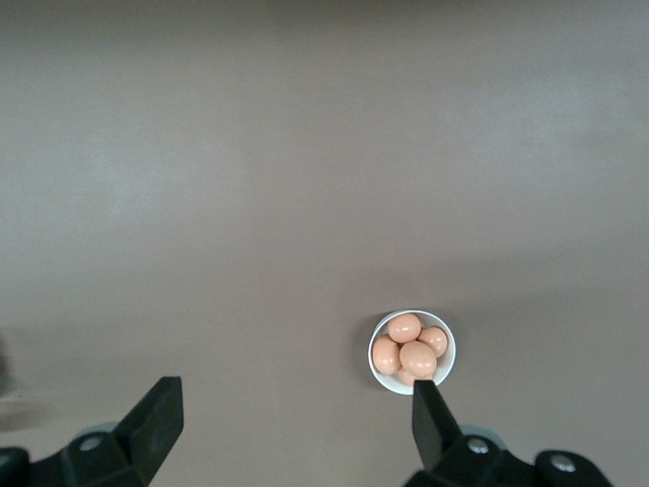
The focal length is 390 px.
Query: To grasp the brown egg seen at (x=404, y=329), what opening width is needed? In inches, please. Just the number.
Result: 1.8
Query: I want to know how far the brown egg seen at (x=404, y=329) is from the camera. In inches, please. Just the number.
Result: 20.5
Query: Now find how far the bowl seen at (x=390, y=383) is from the brown egg seen at (x=404, y=329). In inches, please. Just the number.
Result: 3.2
